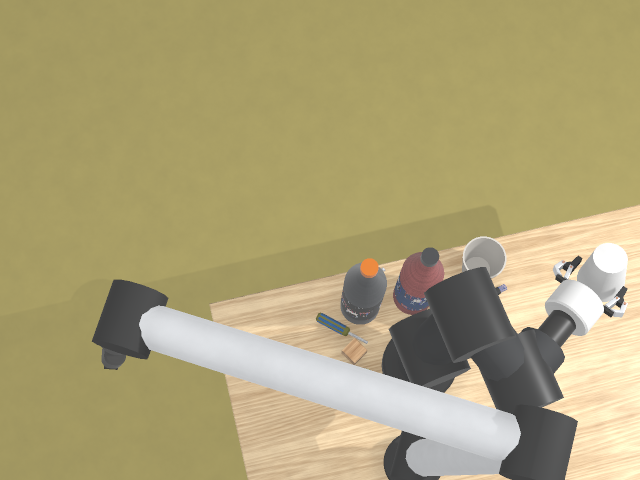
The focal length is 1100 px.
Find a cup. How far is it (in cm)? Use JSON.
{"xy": [484, 255], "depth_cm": 214.3}
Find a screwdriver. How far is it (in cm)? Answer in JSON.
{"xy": [336, 326], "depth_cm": 209.9}
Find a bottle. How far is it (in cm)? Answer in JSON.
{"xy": [417, 280], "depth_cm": 192.5}
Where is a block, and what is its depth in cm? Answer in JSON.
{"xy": [354, 351], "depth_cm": 207.2}
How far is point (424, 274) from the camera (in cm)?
190.6
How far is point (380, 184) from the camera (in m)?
3.018
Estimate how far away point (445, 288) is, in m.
1.683
